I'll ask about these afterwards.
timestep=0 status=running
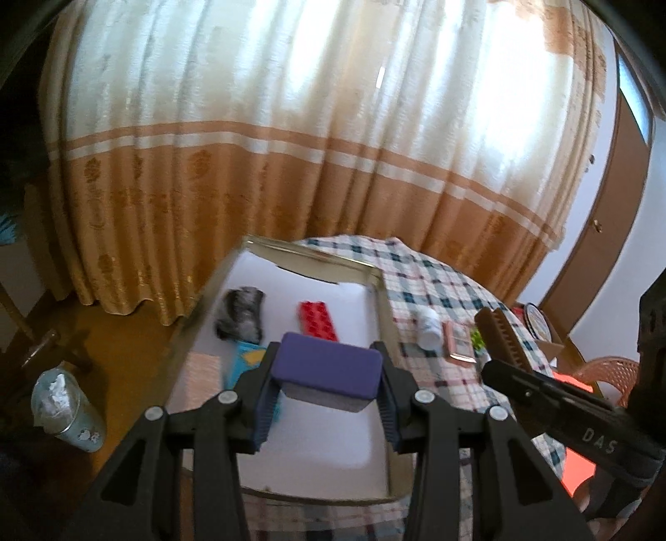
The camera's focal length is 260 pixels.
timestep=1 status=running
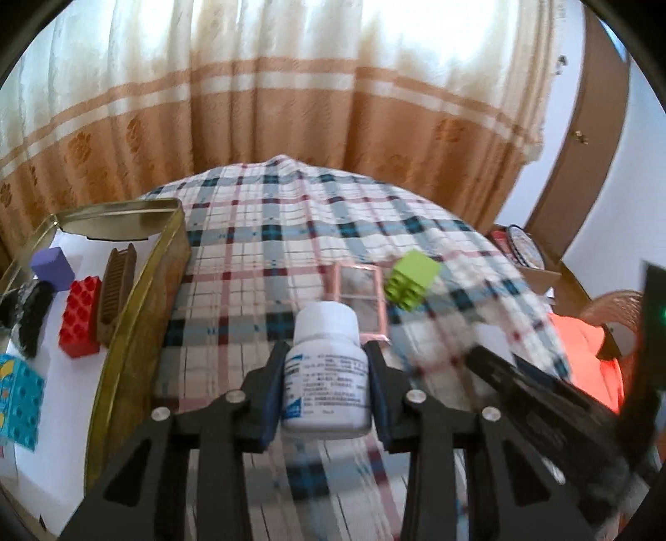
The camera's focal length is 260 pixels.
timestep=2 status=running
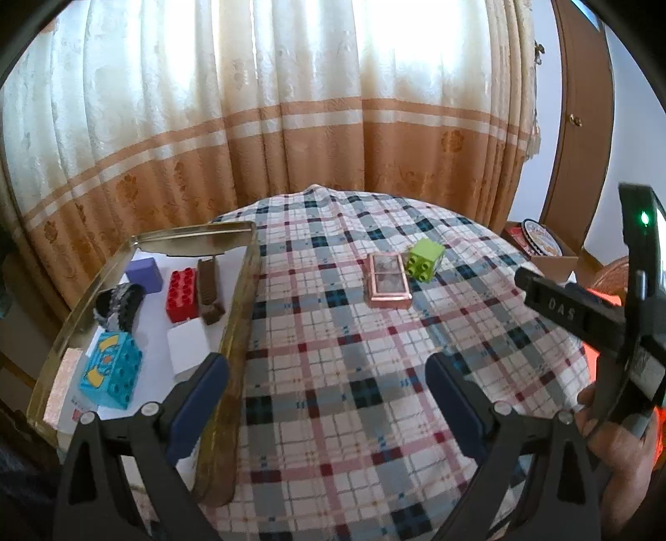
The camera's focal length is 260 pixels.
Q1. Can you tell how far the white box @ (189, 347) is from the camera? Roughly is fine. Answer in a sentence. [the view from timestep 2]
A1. It's 18cm away.

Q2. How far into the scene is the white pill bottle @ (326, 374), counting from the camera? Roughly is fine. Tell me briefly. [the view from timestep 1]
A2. 9cm from the camera.

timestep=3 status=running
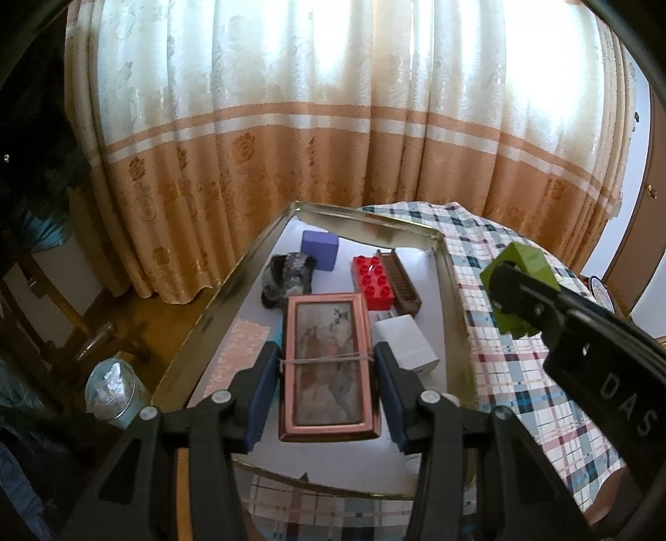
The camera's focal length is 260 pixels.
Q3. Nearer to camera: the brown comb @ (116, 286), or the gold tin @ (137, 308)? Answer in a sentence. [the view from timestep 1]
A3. The gold tin is in front.

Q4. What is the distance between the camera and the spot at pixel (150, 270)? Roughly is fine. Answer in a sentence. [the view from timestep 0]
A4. I'd estimate 69cm.

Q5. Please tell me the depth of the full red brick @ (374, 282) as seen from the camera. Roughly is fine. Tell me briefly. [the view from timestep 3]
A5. Maybe 25cm.

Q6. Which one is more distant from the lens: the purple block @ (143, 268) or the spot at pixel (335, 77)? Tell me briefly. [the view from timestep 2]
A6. The spot at pixel (335, 77), by depth.

